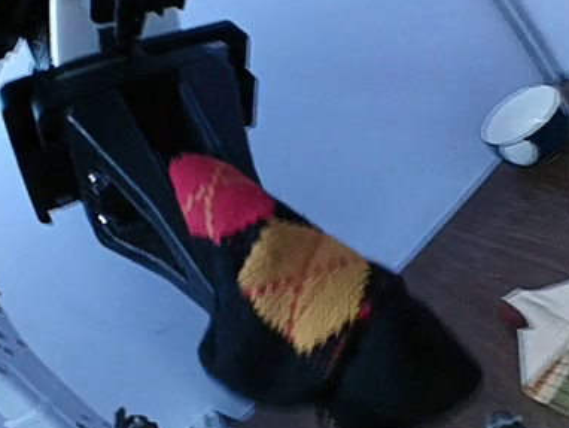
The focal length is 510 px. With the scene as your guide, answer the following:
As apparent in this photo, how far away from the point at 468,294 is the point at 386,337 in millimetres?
440

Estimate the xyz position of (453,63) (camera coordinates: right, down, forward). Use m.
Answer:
(0.241, -0.212, 0.670)

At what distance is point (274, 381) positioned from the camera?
119 mm

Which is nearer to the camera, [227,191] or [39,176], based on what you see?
[227,191]

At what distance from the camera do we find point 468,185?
67.4cm

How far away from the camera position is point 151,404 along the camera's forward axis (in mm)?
676

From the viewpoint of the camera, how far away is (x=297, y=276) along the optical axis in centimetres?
11.9

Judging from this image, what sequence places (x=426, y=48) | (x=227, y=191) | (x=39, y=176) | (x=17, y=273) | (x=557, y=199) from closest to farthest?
(x=227, y=191) < (x=39, y=176) < (x=557, y=199) < (x=17, y=273) < (x=426, y=48)

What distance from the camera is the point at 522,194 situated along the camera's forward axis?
22.00 inches

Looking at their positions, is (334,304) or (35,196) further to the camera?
(35,196)

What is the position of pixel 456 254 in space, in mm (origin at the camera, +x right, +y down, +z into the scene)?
(203, 50, 575)

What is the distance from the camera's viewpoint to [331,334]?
0.364 ft

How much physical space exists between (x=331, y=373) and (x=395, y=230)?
0.60 metres

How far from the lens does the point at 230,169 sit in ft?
0.50

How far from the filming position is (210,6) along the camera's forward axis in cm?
58.1

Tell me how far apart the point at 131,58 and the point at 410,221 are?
573 mm

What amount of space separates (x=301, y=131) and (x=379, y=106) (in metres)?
0.11

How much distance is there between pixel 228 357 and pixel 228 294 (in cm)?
1.6

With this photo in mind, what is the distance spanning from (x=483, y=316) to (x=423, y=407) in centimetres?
40.2

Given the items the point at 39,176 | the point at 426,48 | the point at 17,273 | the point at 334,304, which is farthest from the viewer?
the point at 426,48

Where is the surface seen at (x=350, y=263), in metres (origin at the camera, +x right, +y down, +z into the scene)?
(0.016, 0.012, 0.121)

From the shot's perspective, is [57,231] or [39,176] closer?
[39,176]

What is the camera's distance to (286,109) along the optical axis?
631mm
